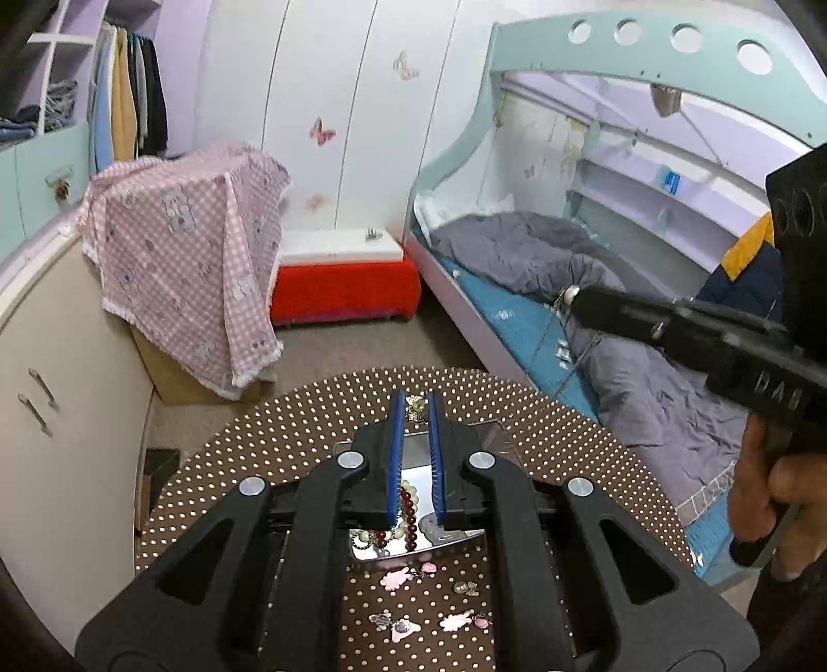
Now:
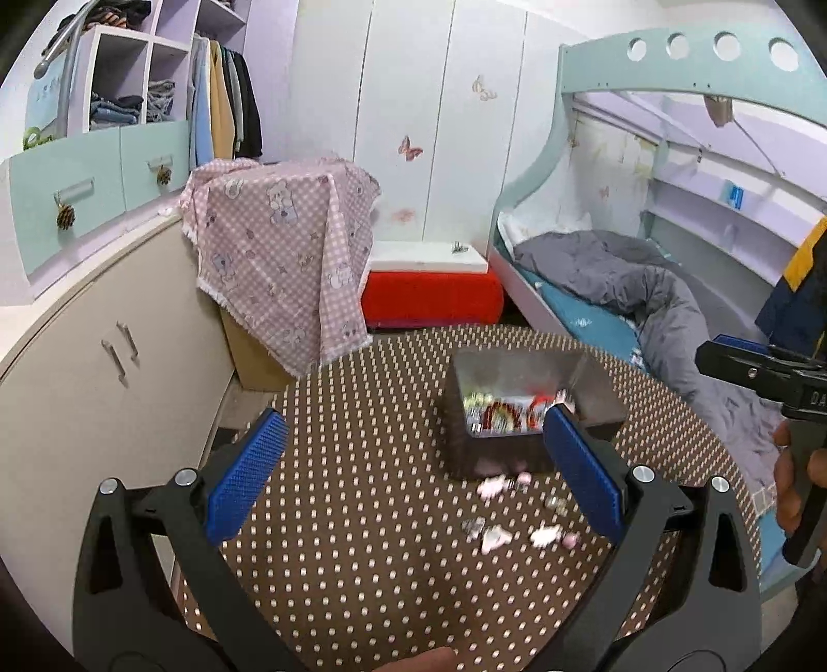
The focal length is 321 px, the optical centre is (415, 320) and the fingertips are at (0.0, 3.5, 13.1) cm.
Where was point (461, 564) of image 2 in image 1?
[375, 653]
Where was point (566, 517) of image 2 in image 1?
[477, 598]
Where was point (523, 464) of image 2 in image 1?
[428, 555]
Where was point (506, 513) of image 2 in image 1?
[414, 601]
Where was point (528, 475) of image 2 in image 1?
[434, 564]
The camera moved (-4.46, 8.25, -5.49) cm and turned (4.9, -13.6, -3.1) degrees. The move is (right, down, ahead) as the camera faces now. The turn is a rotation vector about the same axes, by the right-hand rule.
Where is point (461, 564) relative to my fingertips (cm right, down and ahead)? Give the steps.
Same point in image 1: (375, 653)
Lens distortion: too large to triangulate
Estimated depth ≈ 17.1 cm
Right of the camera ≈ 3.2 cm
Down from the camera ≈ 16.8 cm
Offset = (right, down, depth) - fingertips = (3.2, 16.8, 17.1) - (0.0, 3.5, 13.1) = (3.2, 13.3, 4.0) cm
Between the fingers? no
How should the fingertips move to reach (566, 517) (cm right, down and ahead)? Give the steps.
Same point in image 1: (477, 598)
Lens distortion: too large to triangulate
Estimated depth ≈ 20.0 cm
Right of the camera ≈ 12.1 cm
Down from the camera ≈ 15.8 cm
Offset = (right, down, depth) - fingertips = (12.1, 15.8, 20.0) - (0.0, 3.5, 13.1) = (12.1, 12.3, 6.9) cm
Between the fingers? no
